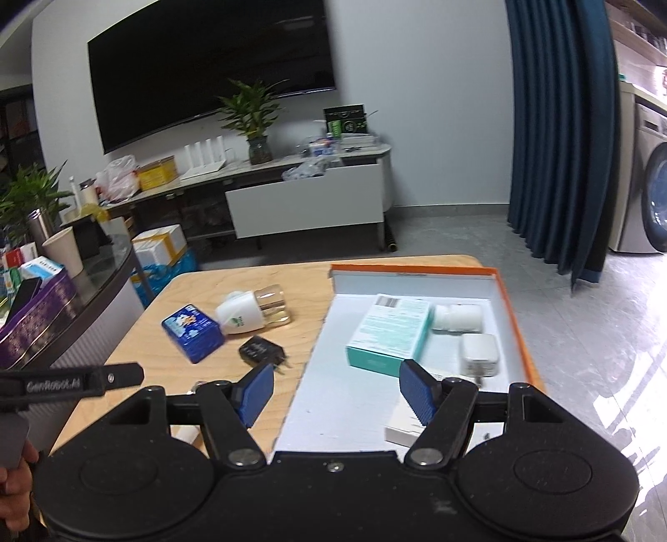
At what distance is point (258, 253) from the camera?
1.509m

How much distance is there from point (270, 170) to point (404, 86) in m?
0.787

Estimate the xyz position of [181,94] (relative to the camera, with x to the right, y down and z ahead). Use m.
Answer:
(-0.792, -1.022, 1.208)

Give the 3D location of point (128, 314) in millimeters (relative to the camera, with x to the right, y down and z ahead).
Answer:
(-498, 53, 626)

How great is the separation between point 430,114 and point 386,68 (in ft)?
1.042

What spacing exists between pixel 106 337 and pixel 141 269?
235 millimetres

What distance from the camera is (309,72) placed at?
3.854 feet

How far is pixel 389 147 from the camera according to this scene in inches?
48.26

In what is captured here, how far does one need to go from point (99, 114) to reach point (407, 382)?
2.106 m

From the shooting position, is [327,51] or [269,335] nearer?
[269,335]

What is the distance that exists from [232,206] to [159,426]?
121.2 centimetres

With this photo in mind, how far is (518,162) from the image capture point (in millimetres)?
1235

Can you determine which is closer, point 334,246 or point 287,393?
point 287,393

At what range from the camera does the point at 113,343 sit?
540 mm

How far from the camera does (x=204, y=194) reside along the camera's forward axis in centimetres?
128.5

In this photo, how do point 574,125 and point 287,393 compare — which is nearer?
point 287,393

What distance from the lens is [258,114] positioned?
44.85 inches

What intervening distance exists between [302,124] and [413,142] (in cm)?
57.2

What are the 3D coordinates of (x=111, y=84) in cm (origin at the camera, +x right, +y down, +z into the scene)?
(-127.9, -119.2, 110.5)

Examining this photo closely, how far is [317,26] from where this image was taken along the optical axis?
103.5 cm

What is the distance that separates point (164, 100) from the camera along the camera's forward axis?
1.219 m

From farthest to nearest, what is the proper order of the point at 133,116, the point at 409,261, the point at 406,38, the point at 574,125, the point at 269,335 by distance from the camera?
the point at 133,116 → the point at 406,38 → the point at 574,125 → the point at 409,261 → the point at 269,335

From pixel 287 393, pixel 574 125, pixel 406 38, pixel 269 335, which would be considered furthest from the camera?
pixel 406 38
